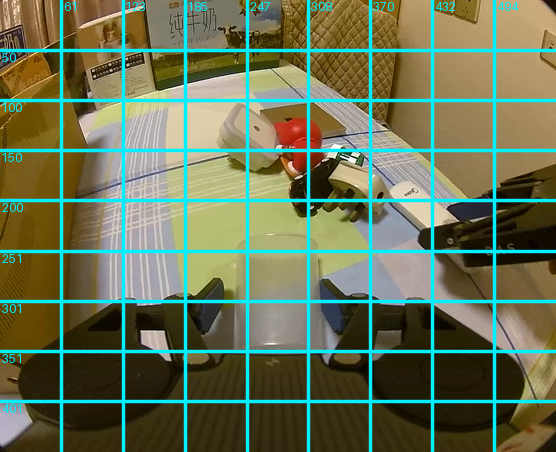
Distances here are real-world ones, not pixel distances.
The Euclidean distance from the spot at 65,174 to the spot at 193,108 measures 8.8 in.
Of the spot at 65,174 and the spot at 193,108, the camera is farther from the spot at 193,108.
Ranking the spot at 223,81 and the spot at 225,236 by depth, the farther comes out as the spot at 223,81.
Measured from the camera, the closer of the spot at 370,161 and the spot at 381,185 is the spot at 381,185.
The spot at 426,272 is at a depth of 7.2 in.
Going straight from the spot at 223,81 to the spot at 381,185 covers 15.8 in.
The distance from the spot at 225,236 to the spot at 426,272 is 6.6 in.
